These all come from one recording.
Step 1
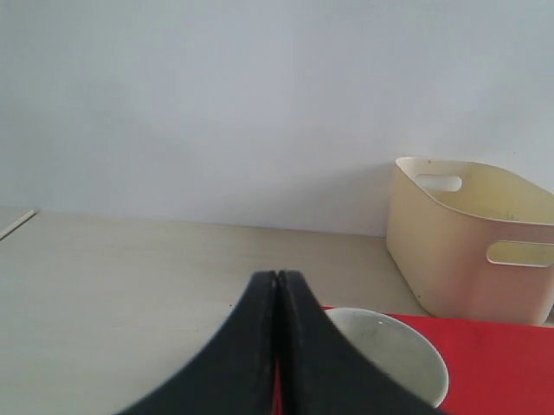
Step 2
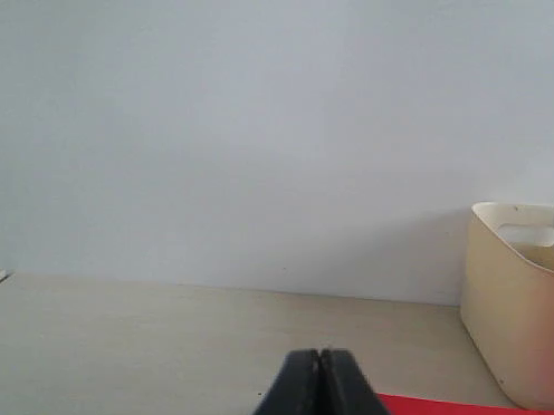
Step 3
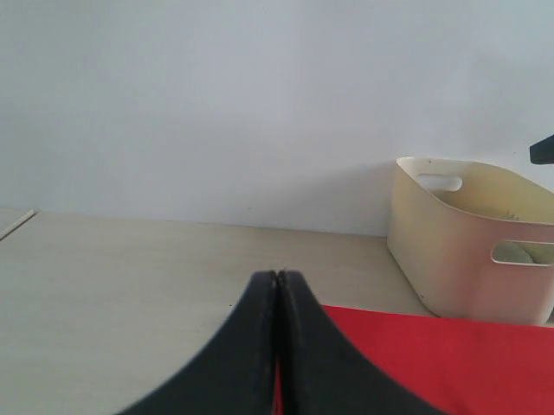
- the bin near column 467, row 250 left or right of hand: right
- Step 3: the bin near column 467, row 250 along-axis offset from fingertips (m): 0.319
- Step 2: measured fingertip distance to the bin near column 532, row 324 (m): 0.428
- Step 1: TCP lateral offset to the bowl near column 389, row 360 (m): right by 0.098
